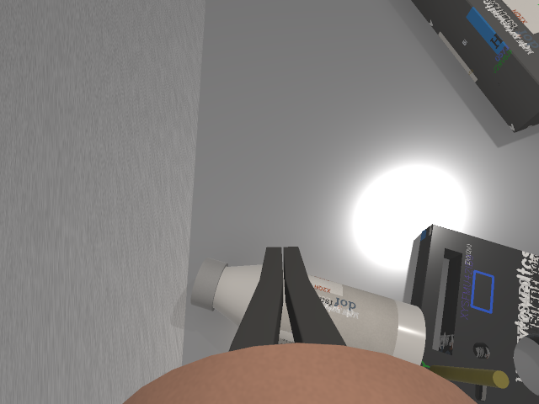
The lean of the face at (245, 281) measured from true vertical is 65°.
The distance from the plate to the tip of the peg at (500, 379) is 6.1 cm.
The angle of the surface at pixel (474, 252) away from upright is 90°.
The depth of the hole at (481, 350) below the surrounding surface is 1.4 cm.
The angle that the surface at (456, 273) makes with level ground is 89°.
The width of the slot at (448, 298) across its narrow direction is 1.2 cm.
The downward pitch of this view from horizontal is 67°.
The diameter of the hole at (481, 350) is 1.0 cm.
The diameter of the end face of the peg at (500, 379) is 0.7 cm.
